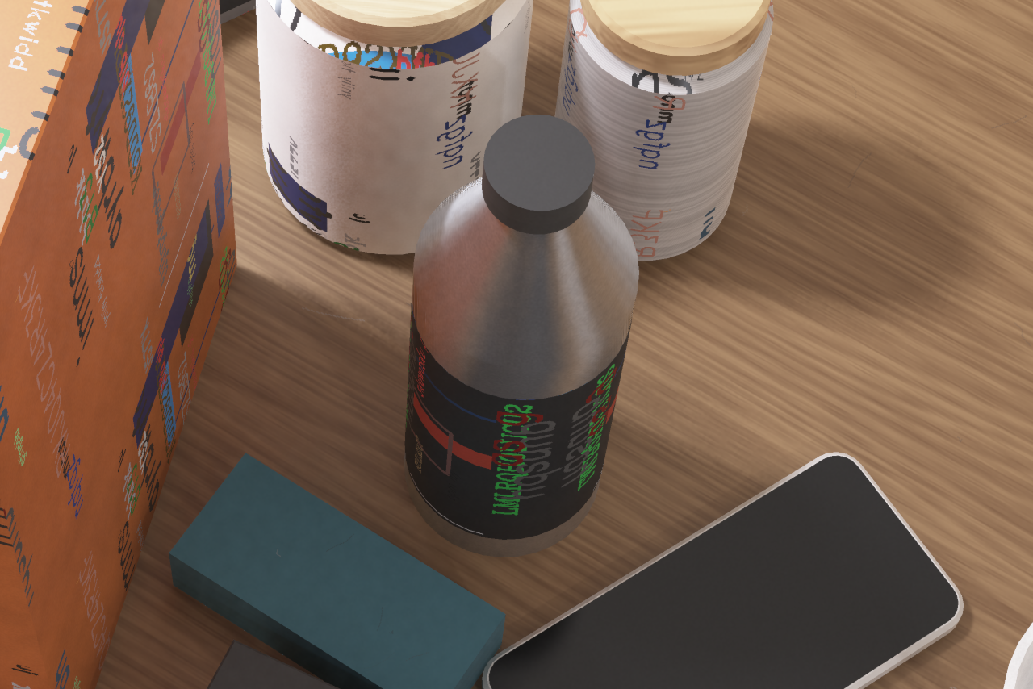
Distance of the block at (330,589) from the lens in cm? A rough figure will do.
The depth is 90 cm.
For this image, determine the depth of the bottle at (517,344). Use cm. A rough figure will do.
It's 81 cm away.
How far into the scene is the spot at (842,241), counting from the camera in cm? A rough figure will do.
Estimated at 100 cm.
